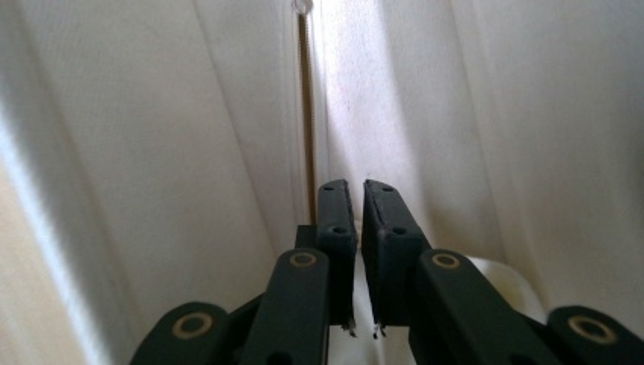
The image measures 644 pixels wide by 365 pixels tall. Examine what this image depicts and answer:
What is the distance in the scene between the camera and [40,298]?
15.9cm

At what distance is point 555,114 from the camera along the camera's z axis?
0.367 ft

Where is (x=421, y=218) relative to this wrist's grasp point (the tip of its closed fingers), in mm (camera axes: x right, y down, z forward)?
(29, 7, 12)

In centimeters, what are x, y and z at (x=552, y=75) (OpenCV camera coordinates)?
(7.6, -3.5, 10.7)

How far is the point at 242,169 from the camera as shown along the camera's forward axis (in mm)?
133

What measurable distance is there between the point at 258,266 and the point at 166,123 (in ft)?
0.233

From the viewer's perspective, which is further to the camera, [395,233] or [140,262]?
[140,262]

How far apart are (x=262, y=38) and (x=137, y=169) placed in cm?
7.4

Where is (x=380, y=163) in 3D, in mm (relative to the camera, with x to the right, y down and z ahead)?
(21, -7, 118)

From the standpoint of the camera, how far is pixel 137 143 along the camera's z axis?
0.434 ft

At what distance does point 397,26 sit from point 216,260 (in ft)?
0.387

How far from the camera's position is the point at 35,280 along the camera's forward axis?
0.157 meters

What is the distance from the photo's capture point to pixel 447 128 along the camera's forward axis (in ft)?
0.383

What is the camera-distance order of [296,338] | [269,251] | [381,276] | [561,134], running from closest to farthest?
[296,338]
[381,276]
[561,134]
[269,251]

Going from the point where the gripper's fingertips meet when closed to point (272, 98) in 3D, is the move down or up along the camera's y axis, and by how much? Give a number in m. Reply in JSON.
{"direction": "up", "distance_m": 0.037}

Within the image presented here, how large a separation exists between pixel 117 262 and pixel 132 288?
0.046 feet

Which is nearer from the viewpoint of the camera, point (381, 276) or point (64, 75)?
point (381, 276)

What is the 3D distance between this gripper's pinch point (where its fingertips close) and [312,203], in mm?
23

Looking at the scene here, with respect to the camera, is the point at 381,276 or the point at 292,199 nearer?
the point at 381,276

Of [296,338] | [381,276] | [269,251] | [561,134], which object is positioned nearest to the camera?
[296,338]

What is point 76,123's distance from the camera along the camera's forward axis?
13.2 cm

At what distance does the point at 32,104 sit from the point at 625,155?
0.726 ft

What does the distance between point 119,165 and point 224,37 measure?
0.069 m

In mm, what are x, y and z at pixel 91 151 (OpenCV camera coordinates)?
(-94, -13, 134)

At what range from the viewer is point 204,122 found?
128 millimetres

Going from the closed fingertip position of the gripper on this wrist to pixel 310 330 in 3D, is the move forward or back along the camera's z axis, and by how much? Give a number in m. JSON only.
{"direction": "back", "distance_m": 0.061}

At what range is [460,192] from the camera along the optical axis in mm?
122
